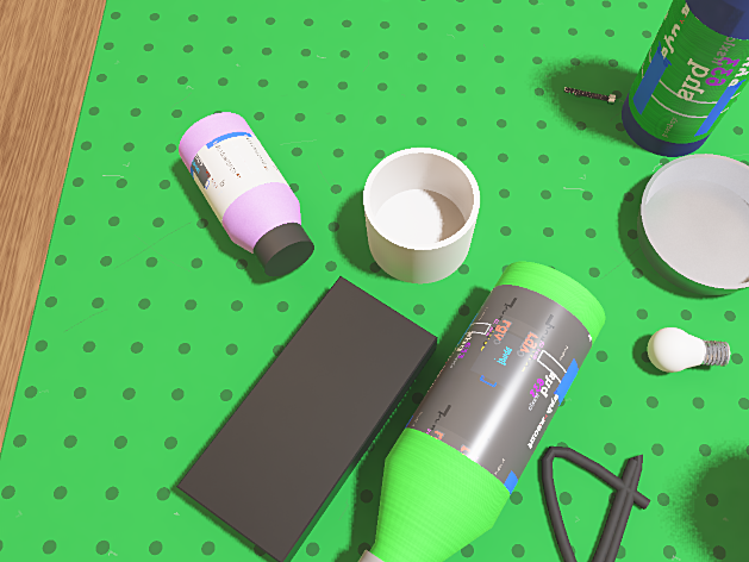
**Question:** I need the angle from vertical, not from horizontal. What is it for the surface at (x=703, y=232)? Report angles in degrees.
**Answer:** 90 degrees

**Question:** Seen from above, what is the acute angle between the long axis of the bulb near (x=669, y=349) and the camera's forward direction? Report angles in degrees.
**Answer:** 80 degrees

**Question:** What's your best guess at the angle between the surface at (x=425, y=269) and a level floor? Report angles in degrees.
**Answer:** 89 degrees

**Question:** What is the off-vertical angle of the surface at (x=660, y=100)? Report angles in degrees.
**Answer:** 0 degrees

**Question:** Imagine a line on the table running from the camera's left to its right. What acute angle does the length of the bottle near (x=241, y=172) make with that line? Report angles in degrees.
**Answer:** 58 degrees

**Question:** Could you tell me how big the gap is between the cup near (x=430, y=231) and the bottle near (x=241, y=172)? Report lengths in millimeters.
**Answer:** 30 mm

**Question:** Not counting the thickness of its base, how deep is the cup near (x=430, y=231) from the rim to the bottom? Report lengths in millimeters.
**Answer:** 38 mm

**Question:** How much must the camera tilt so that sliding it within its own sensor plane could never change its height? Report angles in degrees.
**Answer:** 23 degrees

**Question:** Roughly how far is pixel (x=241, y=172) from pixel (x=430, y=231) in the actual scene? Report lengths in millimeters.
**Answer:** 109 mm

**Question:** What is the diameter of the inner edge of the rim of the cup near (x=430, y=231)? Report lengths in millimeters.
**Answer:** 55 mm

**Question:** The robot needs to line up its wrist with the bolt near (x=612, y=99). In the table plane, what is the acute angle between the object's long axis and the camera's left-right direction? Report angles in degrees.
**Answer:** 14 degrees

